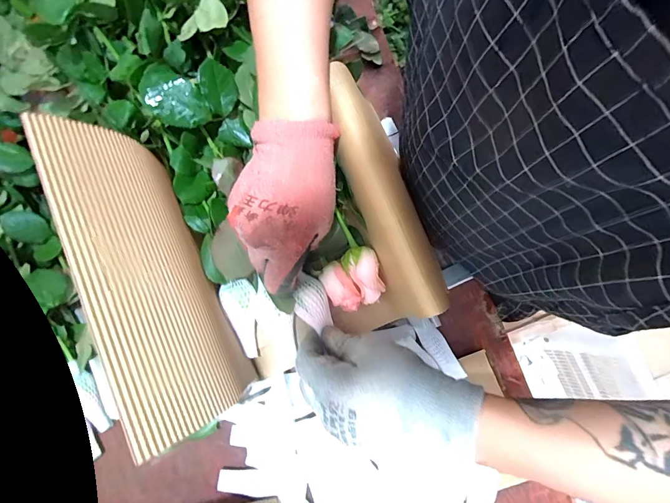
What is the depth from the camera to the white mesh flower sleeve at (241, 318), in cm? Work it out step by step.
Edges: (246, 279), (249, 358)
Physical size across the view ≈ 7.0 cm
Size in pixels = √((249 - 246)² + (358 - 279)²) = 79 px
Focal length ≈ 360 px
Depth = focal length · physical size / size in pixels = 360 · 7.0 / 79 = 31.9 cm
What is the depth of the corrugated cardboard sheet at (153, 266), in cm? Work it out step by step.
Edges: (31, 112), (147, 461)
Physical size across the view ≈ 26.1 cm
Size in pixels = √((147 - 31)² + (461 - 112)²) = 368 px
Depth = focal length · physical size / size in pixels = 360 · 26.1 / 368 = 25.5 cm
